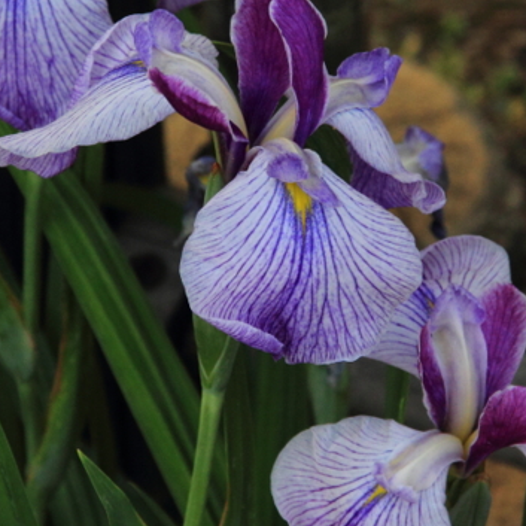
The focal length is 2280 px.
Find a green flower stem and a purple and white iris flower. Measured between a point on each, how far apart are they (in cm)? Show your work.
Green flower stem: pixel (206, 438), depth: about 75.8 cm
Purple and white iris flower: pixel (274, 187), depth: about 70.3 cm
Difference in the image plane: about 8.7 cm
Depth difference = 75.8 - 70.3 = 5.5 cm
Distance = sqrt(difference in the image plane^2 + depth difference^2) = sqrt(8.7^2 + 5.5^2) = 10.3 cm
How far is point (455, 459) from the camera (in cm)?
74.2
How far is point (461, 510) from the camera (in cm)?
74.1
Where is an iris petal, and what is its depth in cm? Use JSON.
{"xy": [297, 264], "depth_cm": 69.1}
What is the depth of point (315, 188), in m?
0.700
